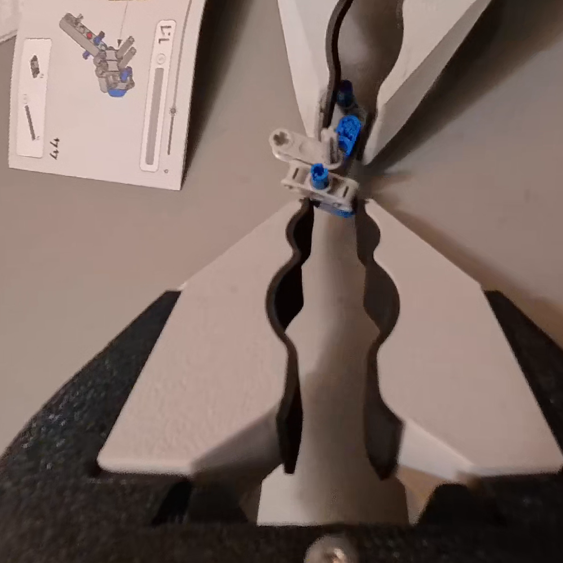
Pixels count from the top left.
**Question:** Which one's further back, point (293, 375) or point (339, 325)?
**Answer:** point (339, 325)

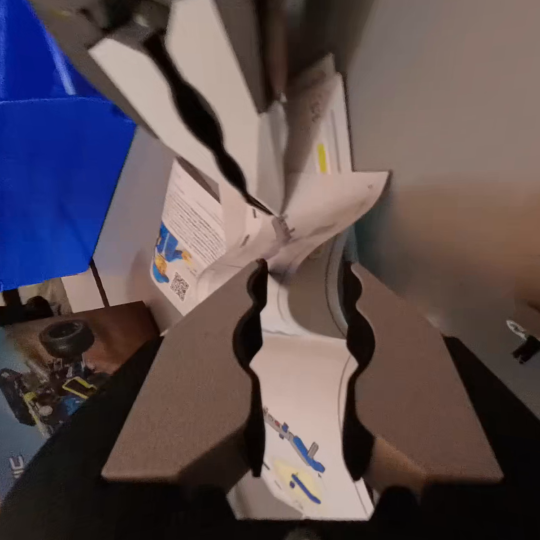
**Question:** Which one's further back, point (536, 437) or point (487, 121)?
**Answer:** point (487, 121)

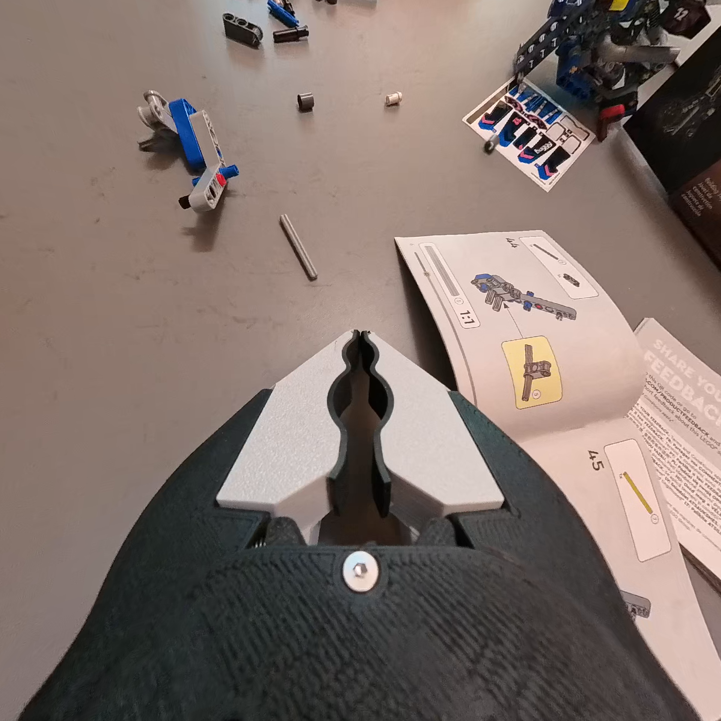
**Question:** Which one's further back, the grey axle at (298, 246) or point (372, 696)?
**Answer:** the grey axle at (298, 246)

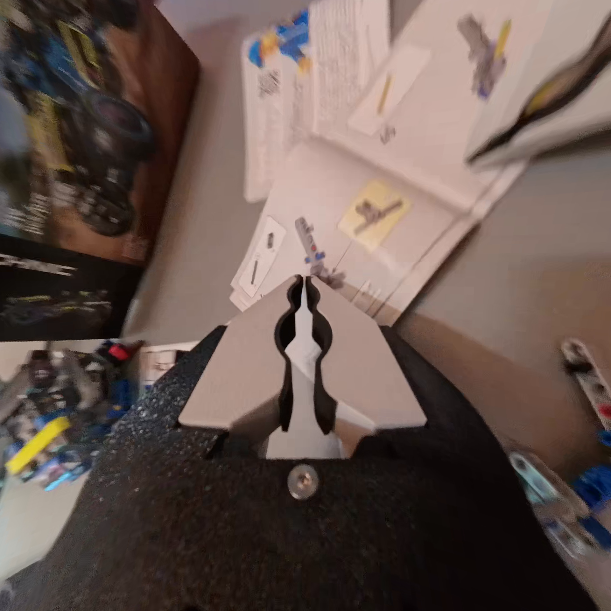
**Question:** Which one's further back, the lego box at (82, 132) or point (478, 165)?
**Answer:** the lego box at (82, 132)

